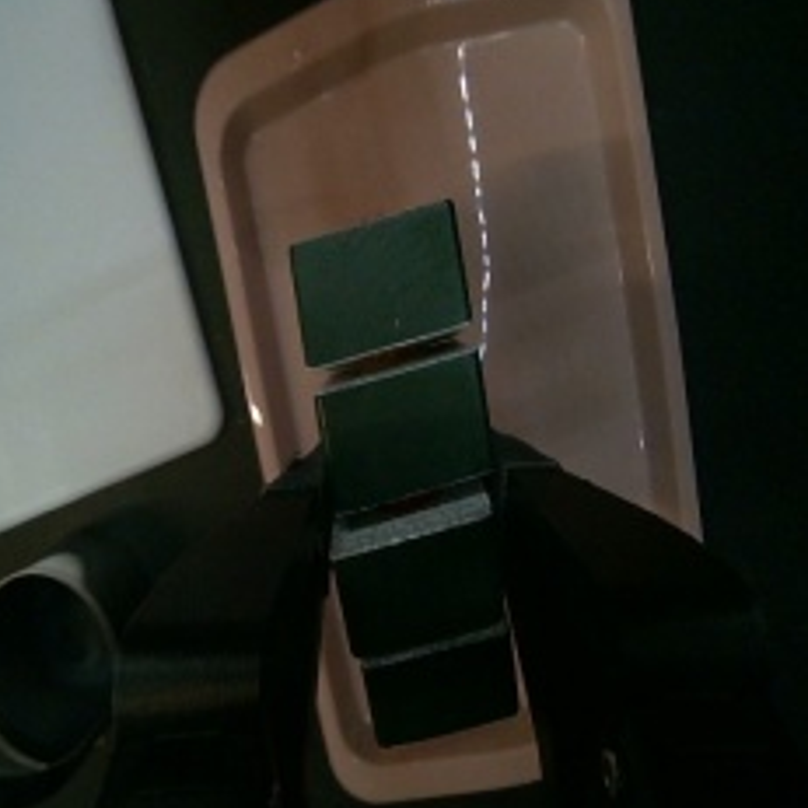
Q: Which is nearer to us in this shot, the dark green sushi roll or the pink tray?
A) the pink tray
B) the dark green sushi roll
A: B) the dark green sushi roll
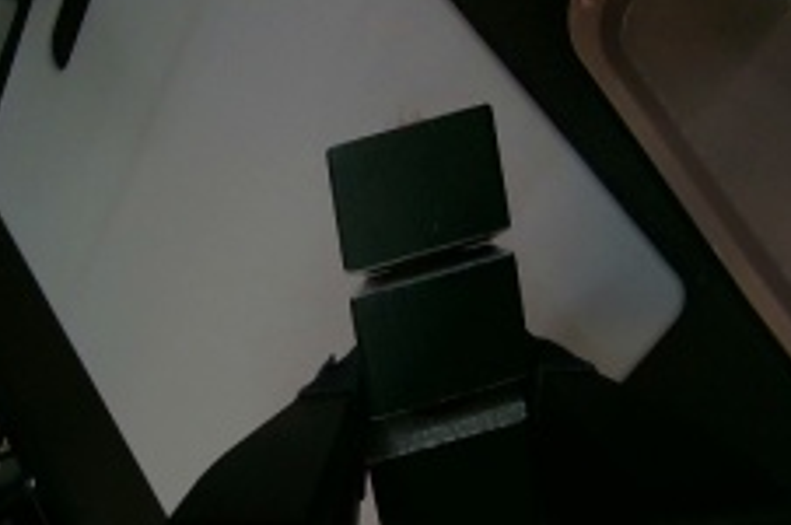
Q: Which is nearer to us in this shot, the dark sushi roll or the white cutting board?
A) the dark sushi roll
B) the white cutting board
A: A) the dark sushi roll
